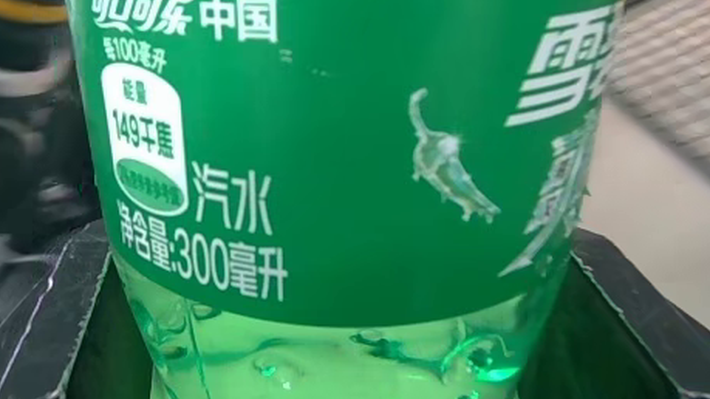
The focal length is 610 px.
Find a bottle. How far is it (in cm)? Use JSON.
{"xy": [296, 271], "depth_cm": 5.7}
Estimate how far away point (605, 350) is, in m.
0.07
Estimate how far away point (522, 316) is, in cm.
6.5
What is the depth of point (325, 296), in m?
0.06
